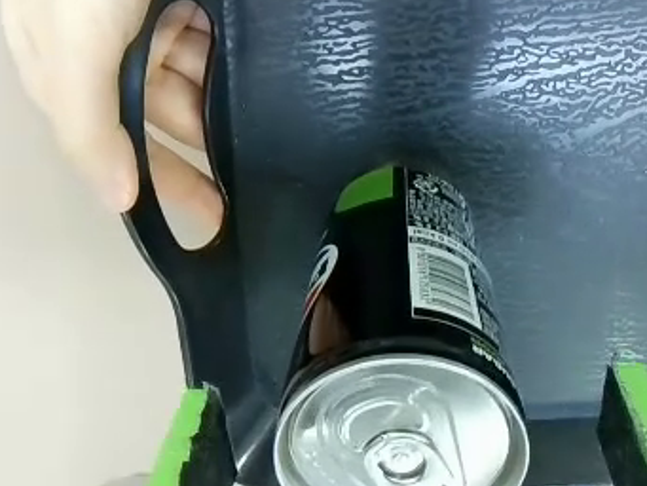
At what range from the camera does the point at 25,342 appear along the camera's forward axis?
507 millimetres

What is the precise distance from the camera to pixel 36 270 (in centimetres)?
48.0

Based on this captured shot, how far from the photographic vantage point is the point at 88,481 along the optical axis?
55.9cm

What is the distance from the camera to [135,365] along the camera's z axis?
0.505 m

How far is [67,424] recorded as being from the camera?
53.5 centimetres

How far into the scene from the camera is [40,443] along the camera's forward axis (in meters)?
0.547
